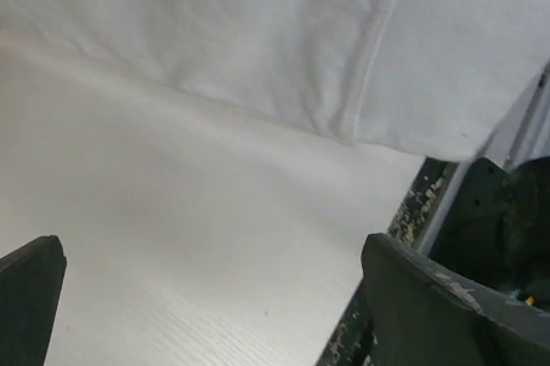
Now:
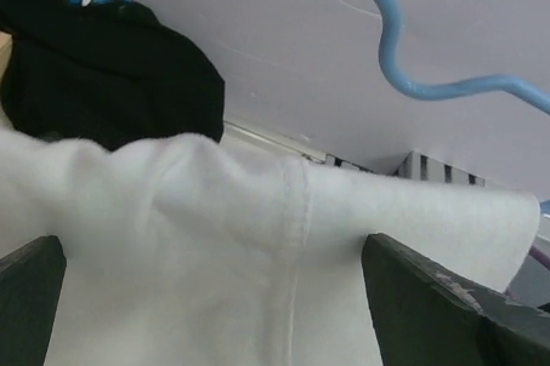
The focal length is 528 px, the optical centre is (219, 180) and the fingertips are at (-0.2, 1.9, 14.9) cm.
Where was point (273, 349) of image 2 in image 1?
[355, 74]
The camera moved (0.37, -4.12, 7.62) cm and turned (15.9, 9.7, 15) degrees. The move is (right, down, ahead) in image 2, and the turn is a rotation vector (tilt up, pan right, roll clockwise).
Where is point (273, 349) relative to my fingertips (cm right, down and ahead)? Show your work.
In image 1: (355, 74)
Lens distortion: small
Corrected for the turn = (355, 74) rotated by (-15.9, -9.7, -15) degrees = (250, 203)
Shift in y = 203 - 349 = -146 px
Pixels from centre = 203 - 180 = 23 px
Depth = (focal length * move down - pixels from centre * move ahead) / shift = (528 * (-4.12) - 23 * 7.62) / (-146) = (-2175.36 - 175.26) / (-146) = -2350.62 / (-146) = 16.1 cm
Right of the camera = (x - centre x) * depth / focal length = (273 - 219) * 16.1 / 528 = 1.6 cm
Down from the camera = (y - centre y) * depth / focal length = (349 - 180) * 16.1 / 528 = 5.2 cm
Offset = (right, down, depth) - fingertips = (1.6, 5.2, 16.1) - (-0.2, 1.9, 14.9) = (1.8, 3.3, 1.2) cm
Between the fingers? no
